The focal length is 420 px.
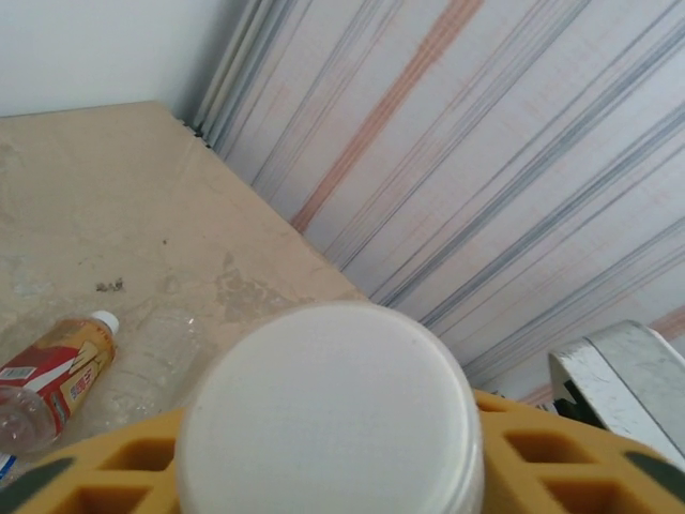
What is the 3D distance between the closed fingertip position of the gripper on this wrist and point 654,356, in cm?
7.7

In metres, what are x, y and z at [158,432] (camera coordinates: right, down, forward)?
(-0.031, 0.031, 0.073)

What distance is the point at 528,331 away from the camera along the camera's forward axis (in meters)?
0.690

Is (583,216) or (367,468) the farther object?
(583,216)

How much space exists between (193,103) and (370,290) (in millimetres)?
486

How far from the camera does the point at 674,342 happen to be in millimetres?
606

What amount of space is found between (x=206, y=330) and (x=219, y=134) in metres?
0.441

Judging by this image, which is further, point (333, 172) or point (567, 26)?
point (333, 172)

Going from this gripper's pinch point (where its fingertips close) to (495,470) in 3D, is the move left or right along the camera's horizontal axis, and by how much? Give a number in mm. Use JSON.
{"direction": "right", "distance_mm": 21}

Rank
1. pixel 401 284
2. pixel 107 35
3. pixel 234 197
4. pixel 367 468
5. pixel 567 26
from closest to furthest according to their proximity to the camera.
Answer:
pixel 367 468
pixel 567 26
pixel 107 35
pixel 234 197
pixel 401 284

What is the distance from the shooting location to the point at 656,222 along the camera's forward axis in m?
0.560

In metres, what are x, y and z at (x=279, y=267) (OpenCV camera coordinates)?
(-0.089, 0.020, 0.636)

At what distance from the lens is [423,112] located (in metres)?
0.629

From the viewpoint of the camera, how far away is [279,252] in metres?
0.659

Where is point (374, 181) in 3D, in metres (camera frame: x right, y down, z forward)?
(0.060, -0.122, 0.702)

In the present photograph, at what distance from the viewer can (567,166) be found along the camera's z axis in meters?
0.578

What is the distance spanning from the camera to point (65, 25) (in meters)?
0.505

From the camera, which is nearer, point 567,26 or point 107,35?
point 567,26

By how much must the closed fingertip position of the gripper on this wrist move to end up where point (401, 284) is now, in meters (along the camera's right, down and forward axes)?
(0.114, 0.020, 0.659)

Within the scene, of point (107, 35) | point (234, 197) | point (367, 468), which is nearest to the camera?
point (367, 468)

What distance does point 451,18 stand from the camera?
1.862ft

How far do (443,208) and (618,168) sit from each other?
241 millimetres

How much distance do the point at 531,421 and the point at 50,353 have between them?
364 millimetres

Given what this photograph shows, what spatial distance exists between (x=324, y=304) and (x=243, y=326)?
18.85 inches

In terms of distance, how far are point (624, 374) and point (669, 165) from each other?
577 mm

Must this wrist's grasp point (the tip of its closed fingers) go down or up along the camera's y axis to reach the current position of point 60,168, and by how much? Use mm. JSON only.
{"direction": "up", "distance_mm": 142}

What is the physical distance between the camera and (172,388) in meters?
0.375
